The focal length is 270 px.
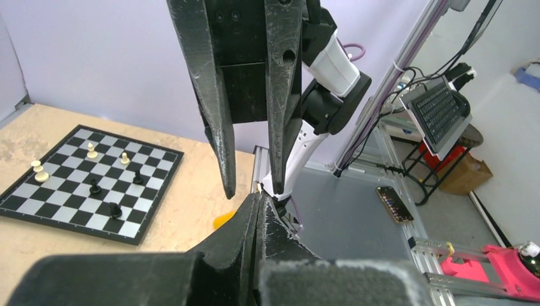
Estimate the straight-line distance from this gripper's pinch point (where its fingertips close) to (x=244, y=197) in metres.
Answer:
0.67

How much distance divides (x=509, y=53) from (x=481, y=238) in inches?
60.03

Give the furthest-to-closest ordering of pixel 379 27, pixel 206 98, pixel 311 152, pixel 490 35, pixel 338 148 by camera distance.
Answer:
pixel 490 35, pixel 338 148, pixel 379 27, pixel 311 152, pixel 206 98

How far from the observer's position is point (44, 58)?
784 mm

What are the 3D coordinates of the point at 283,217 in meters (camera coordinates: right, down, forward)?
(0.024, 0.168, 0.738)

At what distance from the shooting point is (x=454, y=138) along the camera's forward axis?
2.607 ft

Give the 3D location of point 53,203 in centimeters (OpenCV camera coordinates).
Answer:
(-50.2, 11.0, 61.5)

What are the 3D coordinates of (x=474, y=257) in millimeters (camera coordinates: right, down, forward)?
(634, 324, 857)

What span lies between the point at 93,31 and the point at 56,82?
23.4cm

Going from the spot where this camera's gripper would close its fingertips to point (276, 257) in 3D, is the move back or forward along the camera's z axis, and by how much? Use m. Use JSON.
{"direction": "back", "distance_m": 0.115}

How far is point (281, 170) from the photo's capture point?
160mm

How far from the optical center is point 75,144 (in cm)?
74.9

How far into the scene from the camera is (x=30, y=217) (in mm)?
582

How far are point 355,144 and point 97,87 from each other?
2.726 feet

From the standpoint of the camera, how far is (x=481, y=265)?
2.840 feet

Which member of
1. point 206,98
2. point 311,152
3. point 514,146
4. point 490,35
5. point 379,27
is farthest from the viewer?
point 514,146

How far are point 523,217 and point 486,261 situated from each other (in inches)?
70.31

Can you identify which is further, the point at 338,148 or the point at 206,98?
the point at 338,148

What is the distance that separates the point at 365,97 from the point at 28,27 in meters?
0.95

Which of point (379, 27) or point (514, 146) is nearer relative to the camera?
point (379, 27)

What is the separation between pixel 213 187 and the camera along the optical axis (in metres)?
0.80

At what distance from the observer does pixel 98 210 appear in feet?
2.08

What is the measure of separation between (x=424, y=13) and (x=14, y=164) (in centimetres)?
106.6

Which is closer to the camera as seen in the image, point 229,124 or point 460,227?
point 229,124

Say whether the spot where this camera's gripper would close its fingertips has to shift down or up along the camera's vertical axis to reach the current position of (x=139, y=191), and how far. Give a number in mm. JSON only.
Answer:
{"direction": "down", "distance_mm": 69}

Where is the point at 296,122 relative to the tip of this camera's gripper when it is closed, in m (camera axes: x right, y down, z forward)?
(0.024, -0.048, 0.050)

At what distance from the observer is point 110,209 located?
0.64 m
